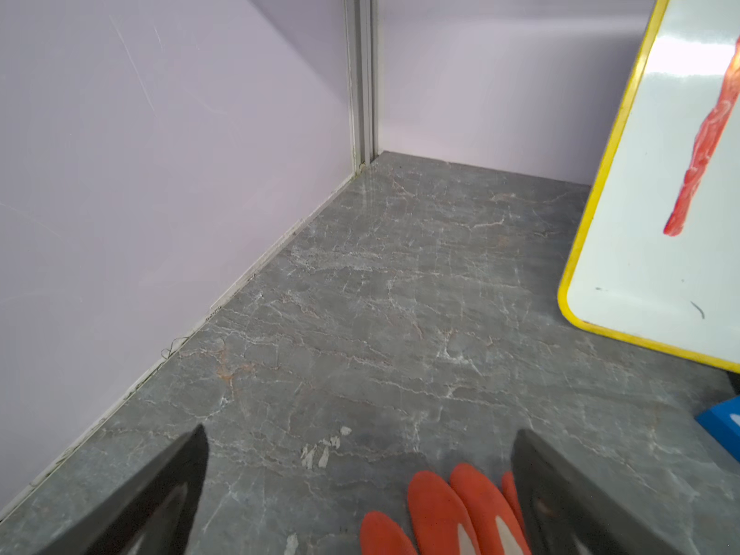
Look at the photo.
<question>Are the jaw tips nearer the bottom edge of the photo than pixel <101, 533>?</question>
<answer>No</answer>
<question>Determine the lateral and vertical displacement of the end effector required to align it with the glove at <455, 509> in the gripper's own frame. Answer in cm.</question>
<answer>5.5 cm to the right / 8.4 cm down</answer>
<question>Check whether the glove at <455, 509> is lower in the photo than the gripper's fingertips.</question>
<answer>Yes</answer>
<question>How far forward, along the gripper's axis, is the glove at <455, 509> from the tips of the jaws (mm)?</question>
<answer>Approximately 29 mm</answer>
